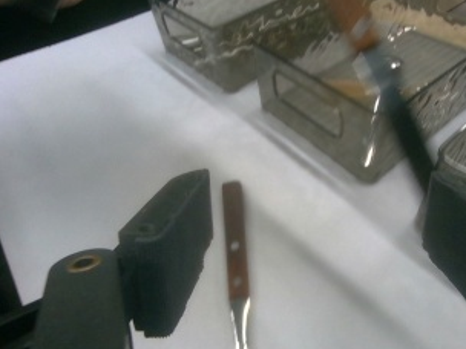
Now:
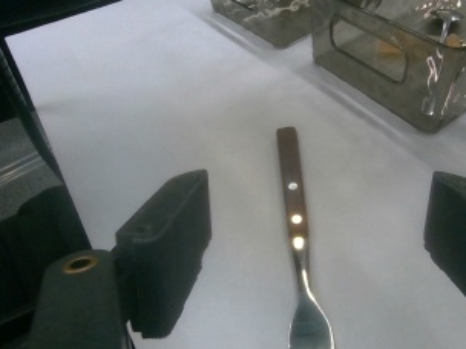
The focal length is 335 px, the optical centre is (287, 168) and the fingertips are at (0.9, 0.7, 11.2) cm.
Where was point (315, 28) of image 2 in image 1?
[259, 76]
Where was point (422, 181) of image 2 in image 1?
[360, 234]
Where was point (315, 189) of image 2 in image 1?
[258, 244]
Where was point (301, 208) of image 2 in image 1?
[240, 271]
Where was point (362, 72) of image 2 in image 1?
[304, 123]
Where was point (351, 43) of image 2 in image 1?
[292, 92]
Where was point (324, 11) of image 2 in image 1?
[266, 64]
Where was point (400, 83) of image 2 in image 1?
[338, 137]
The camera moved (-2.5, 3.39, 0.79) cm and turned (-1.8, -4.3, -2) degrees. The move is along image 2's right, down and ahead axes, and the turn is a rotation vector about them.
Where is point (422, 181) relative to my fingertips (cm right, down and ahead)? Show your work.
In image 1: (360, 234)
Lens distortion: small
With the camera's turn undone = (360, 234) rotated by (1.8, 4.3, 2) degrees = (384, 227)
Parallax in y = 227 - 181 = 46 px
Pixels from centre = 227 - 168 = 59 px
Depth = (focal length × move down - pixels from centre × move ahead) / parallax = (335 × 3.39 - 59 × 0.79) / 46 = (1135.65 - 46.61) / 46 = 1089.04 / 46 = 23.7 cm
Right of the camera = (x - centre x) × depth / focal length = (422 - 287) × 23.7 / 335 = 9.6 cm
Down from the camera = (y - centre y) × depth / focal length = (181 - 168) × 23.7 / 335 = 0.9 cm
From the fingertips = (right, down, depth) - fingertips = (9.6, 0.9, 23.7) - (0.9, 0.7, 11.2) = (8.7, 0.2, 12.5) cm
Between the fingers? no
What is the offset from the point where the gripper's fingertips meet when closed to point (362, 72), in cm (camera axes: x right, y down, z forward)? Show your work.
In image 1: (304, 123)
Lens distortion: small
With the camera's turn undone = (304, 123) rotated by (1.8, 4.3, 2) degrees = (331, 113)
Parallax in y = 113 - 72 = 41 px
Pixels from centre = 113 - 168 = -55 px
Depth = (focal length × move down - pixels from centre × move ahead) / parallax = (335 × 3.39 - (-55) × 0.79) / 41 = (1135.65 - (-43.45)) / 41 = 1179.1 / 41 = 28.8 cm
Right of the camera = (x - centre x) × depth / focal length = (362 - 287) × 28.8 / 335 = 6.4 cm
Down from the camera = (y - centre y) × depth / focal length = (72 - 168) × 28.8 / 335 = -8.3 cm
From the fingertips = (right, down, depth) - fingertips = (6.4, -8.3, 28.8) - (0.9, 0.7, 11.2) = (5.5, -9.0, 17.6) cm
Between the fingers? no
